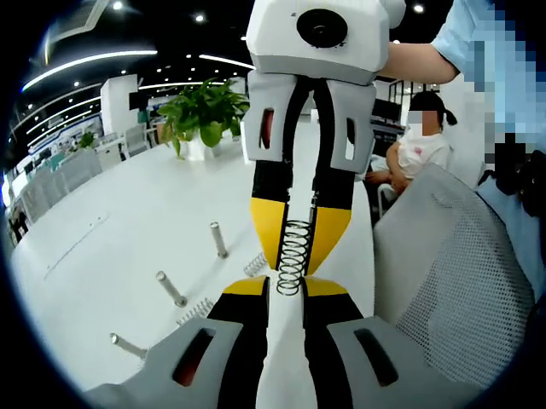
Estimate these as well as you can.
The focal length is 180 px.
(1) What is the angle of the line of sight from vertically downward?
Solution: 58°.
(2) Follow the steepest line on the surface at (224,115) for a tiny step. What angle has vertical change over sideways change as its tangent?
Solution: 73°.
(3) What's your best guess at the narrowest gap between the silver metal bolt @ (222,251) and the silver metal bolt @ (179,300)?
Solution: 8.1 cm.
